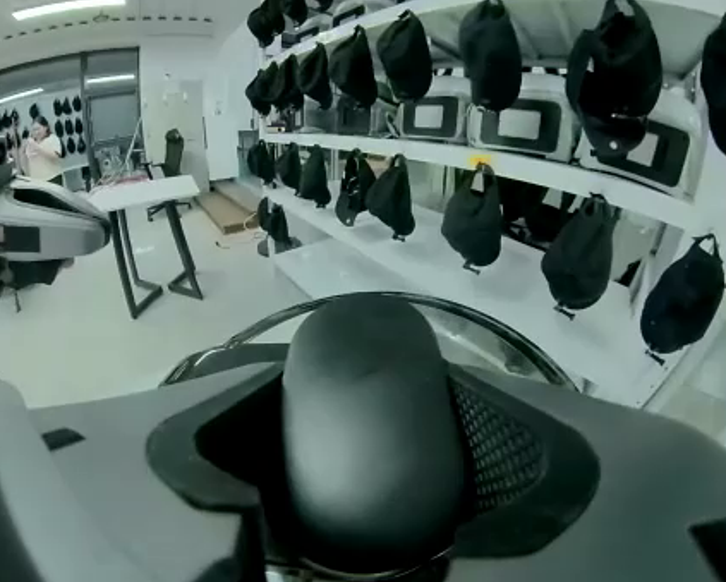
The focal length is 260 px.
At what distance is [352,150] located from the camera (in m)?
0.820

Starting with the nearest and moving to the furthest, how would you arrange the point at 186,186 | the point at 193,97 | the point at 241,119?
1. the point at 186,186
2. the point at 193,97
3. the point at 241,119

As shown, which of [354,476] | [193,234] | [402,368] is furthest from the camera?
[193,234]

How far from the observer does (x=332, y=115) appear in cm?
117.9

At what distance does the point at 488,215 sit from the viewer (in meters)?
0.534

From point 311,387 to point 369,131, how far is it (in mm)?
1074

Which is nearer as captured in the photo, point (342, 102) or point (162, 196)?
point (342, 102)

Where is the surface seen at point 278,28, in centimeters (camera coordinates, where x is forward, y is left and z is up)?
(86.4, 44.1, 130.0)

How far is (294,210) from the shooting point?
4.337 ft

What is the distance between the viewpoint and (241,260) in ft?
6.916

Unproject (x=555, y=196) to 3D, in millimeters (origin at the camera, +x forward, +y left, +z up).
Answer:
(1100, -1004, 449)

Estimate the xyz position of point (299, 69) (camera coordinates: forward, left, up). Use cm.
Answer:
(75.7, 25.2, 83.8)

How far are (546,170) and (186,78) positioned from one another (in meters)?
4.757

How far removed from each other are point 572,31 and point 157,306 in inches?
95.53

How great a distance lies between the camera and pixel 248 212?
2.810 metres

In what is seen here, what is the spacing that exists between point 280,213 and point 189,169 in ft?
10.292

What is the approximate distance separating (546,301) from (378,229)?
0.705m

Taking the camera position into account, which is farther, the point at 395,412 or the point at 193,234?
the point at 193,234

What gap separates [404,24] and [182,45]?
453.1cm

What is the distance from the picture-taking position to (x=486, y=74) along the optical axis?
385 millimetres

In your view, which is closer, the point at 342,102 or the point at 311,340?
the point at 311,340

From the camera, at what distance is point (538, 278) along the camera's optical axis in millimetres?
824

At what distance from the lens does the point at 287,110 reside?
1205 millimetres
